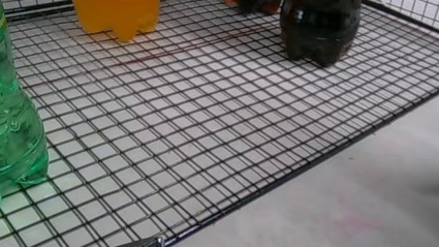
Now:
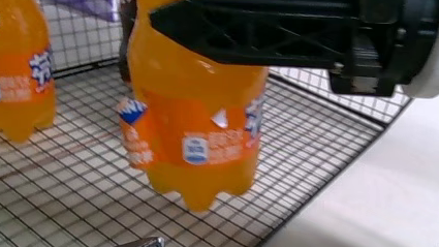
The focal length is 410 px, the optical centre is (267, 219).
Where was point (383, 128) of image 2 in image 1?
out of view
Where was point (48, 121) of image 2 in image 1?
[150, 24]
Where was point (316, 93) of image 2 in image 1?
[419, 21]
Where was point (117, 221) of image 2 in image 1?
[207, 110]
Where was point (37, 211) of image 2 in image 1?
[135, 95]
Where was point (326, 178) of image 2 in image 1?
[423, 97]
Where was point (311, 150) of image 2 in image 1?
[408, 71]
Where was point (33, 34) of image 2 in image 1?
out of view
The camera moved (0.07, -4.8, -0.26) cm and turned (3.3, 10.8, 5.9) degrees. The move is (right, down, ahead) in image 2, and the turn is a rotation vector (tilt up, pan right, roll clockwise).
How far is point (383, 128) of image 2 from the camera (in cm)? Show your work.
Match in image 1: out of view, so can't triangulate
Depth ≈ 39.9 cm
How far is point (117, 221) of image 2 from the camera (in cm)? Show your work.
Match in image 1: (207, 110)
Lens distortion: small
Corrected for the turn = (207, 110) rotated by (-3.3, -10.8, -5.9) degrees = (116, 141)
Parallax in y = 141 − 221 = -80 px
Pixels from centre = 141 − 219 = -78 px
Depth = (focal length × move down − pixels from centre × move ahead) ÷ parallax = (410 × (-4.8) − (-78) × (-0.26)) ÷ (-80) = (-1968 − 20.28) ÷ (-80) = -1988.28 ÷ (-80) = 24.9 cm
